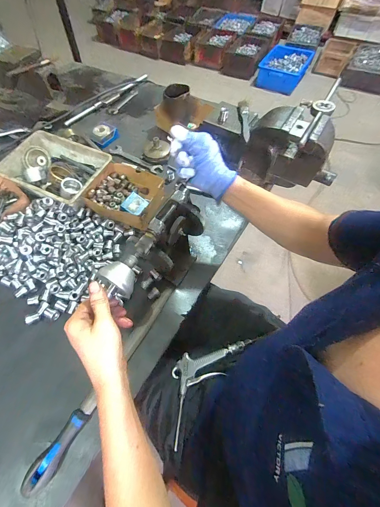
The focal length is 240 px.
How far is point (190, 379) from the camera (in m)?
0.49
